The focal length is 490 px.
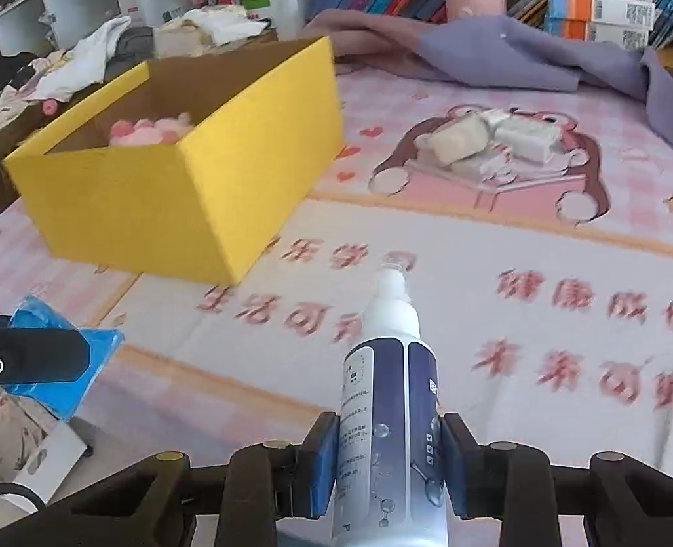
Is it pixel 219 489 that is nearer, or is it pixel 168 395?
pixel 219 489

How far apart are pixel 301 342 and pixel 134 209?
0.157 meters

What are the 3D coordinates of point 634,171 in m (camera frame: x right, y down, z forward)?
(0.272, -0.100, 0.385)

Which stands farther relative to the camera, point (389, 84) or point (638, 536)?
point (389, 84)

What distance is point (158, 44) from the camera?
0.652 metres

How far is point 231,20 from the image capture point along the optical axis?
0.634m

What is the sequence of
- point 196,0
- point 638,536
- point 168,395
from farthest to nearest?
point 196,0 > point 168,395 > point 638,536

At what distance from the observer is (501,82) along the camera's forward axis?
542 mm

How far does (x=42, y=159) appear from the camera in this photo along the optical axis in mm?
338

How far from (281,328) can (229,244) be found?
71 mm

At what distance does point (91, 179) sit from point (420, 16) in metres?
0.593

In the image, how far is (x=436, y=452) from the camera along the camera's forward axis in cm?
11.6

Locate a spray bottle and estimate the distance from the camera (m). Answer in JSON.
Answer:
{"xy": [388, 422], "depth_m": 0.121}

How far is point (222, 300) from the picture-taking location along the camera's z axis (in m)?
0.346

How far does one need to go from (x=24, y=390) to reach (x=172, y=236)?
0.200 meters

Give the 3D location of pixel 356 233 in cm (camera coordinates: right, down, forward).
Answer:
(1.5, -3.1, 37.6)

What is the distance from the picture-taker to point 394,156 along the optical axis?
0.457 m

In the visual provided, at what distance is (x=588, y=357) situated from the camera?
0.254m
